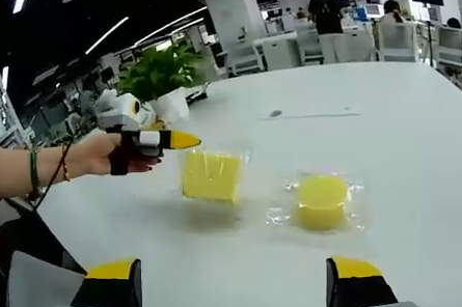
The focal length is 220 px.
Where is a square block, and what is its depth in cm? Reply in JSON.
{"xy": [212, 175], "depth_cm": 35.4}
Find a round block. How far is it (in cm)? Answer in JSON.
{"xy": [324, 201], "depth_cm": 27.5}
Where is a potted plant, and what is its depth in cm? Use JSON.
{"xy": [159, 76], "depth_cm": 70.1}
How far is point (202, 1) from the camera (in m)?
4.580
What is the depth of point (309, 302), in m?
0.207
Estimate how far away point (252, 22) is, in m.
4.741
